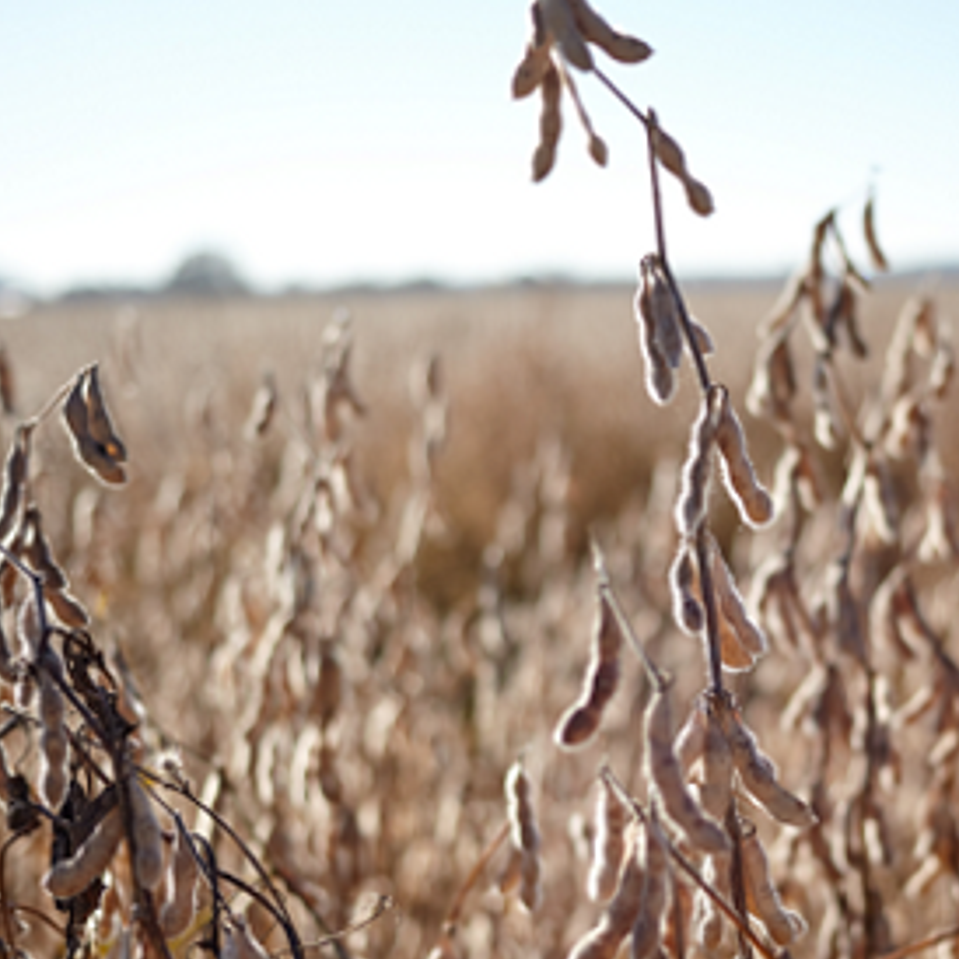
- Ignore everything else; how wide is the dried pod at <673, 782>?
- approximately 0.4 in
- Roughly how long would you say the dried pod at <673, 782> is?
- approximately 1.9 in
- distance from camera to the dried pod at <673, 782>?
- approximately 17.3 in
